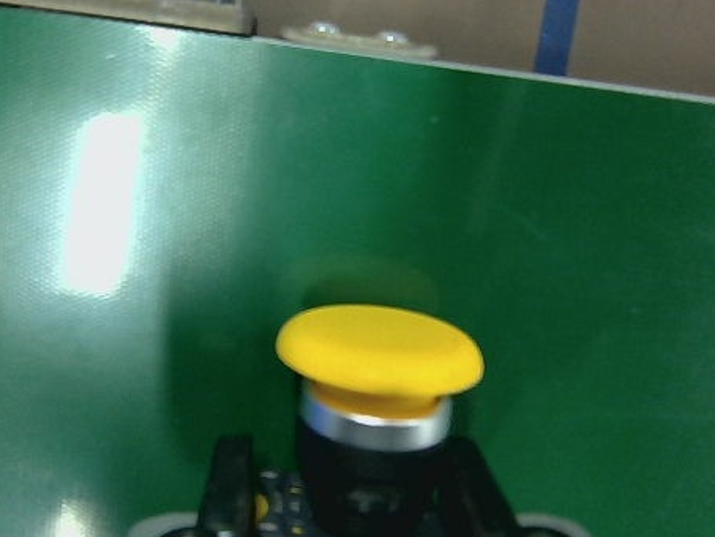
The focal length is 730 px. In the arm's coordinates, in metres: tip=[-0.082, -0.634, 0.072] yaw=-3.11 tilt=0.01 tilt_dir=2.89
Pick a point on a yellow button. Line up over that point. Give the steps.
Yellow button: pixel (406, 359)
Spot straight below the gripper: (356, 478)
Error right in the image ≈ 0.008 m
Error up in the image ≈ 0.033 m
Image right, in the arm's axes = (cos(yaw), sin(yaw)) = (cos(-3.11), sin(-3.11)) = (-1.000, -0.032)
Image up, in the arm's axes = (-sin(yaw), cos(yaw)) = (0.032, -1.000)
Move = error right × image right + error up × image up = 0.008 × (-1.000, -0.032) + 0.033 × (0.032, -1.000) = (-0.007, -0.033) m
New position = tip + move = (-0.082, -0.634) + (-0.007, -0.033) = (-0.089, -0.667) m
Length of the move = √((-0.007)² + (-0.033)²) = 0.034 m
Already lined up (within 0.02 m)? 0.034 ≥ 0.02, so no
